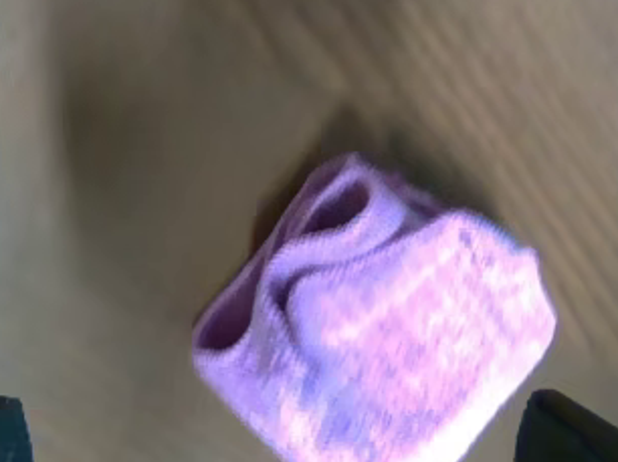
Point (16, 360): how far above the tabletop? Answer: 0.0 centimetres
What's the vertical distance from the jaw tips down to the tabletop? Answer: 15.4 centimetres
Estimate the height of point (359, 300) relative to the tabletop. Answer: 4.4 centimetres
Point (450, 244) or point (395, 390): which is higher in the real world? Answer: point (450, 244)
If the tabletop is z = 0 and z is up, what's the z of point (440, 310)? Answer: 4.5 centimetres
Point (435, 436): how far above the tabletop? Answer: 4.0 centimetres
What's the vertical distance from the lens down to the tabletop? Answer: 23.4 centimetres
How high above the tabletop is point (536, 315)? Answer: 4.8 centimetres
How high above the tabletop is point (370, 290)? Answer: 4.5 centimetres
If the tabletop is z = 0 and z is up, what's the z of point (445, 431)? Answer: 4.0 centimetres
